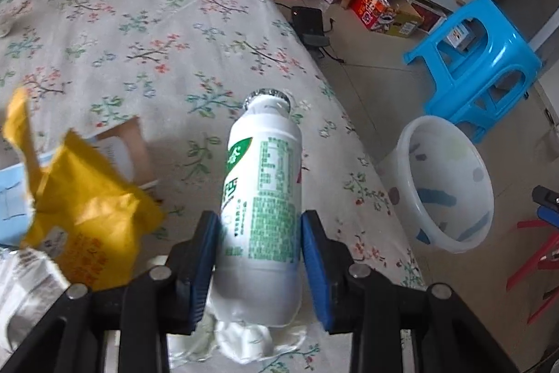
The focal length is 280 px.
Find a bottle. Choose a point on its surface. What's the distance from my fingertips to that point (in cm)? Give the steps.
Where the fingertips would meet: pixel (257, 222), depth ≈ 13.1 cm
Bottle: pixel (264, 191), depth ≈ 10.7 cm
Ahead = object depth - fingertip depth = 10.7 - 13.1 = -2.4 cm
Right of the fingertips ≈ 0.3 cm
Down from the fingertips ≈ -1.9 cm
Distance = sqrt(ahead^2 + right^2 + down^2) = sqrt((-2.4)^2 + 0.3^2 + (-1.9)^2) = 3.1 cm
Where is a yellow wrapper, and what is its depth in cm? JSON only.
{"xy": [95, 209], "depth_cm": 12.8}
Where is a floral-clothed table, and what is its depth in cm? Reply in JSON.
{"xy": [159, 44], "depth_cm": 24.9}
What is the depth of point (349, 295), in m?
0.070
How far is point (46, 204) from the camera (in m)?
0.114
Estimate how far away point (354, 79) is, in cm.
82.7
